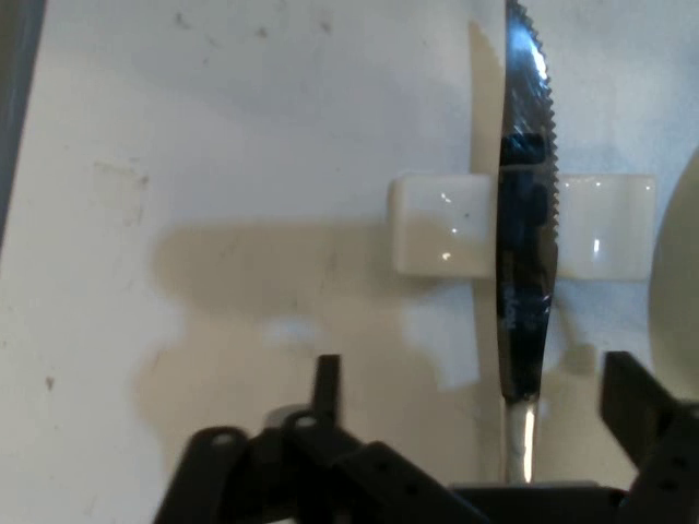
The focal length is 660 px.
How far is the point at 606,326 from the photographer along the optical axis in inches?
8.33

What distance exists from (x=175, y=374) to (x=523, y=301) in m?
0.118

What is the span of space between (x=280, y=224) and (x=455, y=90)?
2.82 inches

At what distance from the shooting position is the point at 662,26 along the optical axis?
8.03 inches

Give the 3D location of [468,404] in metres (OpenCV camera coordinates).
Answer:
(0.039, 0.047, 0.217)

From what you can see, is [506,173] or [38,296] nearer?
[506,173]

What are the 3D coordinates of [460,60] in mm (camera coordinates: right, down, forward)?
(35, -64, 211)

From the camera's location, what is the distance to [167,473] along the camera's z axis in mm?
230

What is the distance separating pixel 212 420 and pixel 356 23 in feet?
0.462

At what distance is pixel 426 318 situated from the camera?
21.7 cm

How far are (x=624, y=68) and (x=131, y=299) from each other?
0.579 feet

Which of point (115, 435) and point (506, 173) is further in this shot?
point (115, 435)

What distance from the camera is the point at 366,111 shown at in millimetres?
215

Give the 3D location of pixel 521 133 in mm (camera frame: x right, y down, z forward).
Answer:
(49, -36, 188)

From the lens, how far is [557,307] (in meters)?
0.213

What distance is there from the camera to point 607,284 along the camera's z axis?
211mm

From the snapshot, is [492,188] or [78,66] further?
[78,66]

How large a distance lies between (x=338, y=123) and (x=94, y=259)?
95 millimetres

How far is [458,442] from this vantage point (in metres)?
0.218

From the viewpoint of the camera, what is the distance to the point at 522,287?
193mm
